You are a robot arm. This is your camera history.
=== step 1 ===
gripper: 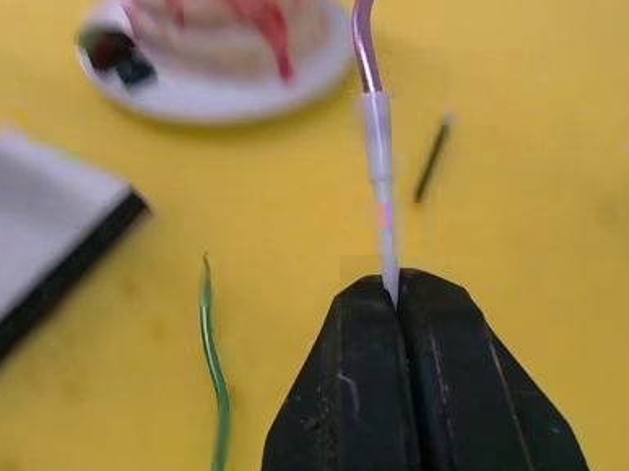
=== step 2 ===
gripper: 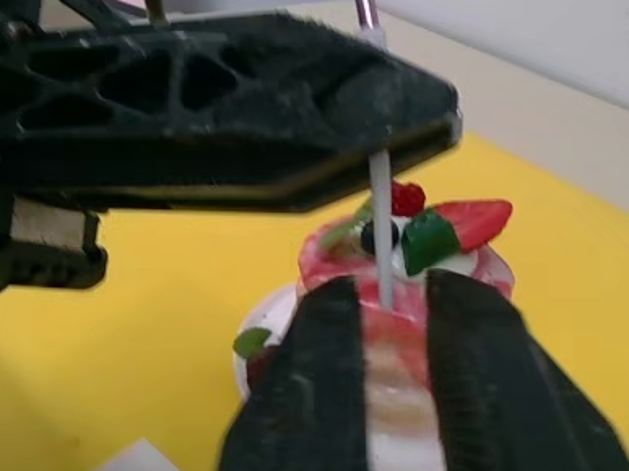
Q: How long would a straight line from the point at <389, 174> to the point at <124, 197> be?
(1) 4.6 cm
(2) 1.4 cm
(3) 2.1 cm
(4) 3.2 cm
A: 1
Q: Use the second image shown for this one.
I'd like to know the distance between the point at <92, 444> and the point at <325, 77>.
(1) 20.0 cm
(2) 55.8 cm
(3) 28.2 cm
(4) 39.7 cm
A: 1
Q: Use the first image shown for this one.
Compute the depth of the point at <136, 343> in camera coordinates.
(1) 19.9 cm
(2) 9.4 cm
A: 1
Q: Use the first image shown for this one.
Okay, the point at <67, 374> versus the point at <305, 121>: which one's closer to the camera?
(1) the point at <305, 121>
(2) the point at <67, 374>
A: 2
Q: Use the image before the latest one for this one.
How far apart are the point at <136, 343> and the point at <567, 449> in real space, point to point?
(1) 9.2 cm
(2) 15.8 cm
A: 2
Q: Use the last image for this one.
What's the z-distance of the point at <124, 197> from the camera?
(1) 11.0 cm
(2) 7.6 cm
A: 1
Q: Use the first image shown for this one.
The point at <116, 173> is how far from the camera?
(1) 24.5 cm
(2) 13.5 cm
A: 1
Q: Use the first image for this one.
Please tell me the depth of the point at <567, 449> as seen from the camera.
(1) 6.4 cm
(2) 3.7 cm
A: 1
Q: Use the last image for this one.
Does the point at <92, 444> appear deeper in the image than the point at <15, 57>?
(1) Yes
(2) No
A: 1
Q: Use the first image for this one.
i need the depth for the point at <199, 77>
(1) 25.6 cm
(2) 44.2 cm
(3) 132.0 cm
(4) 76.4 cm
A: 1
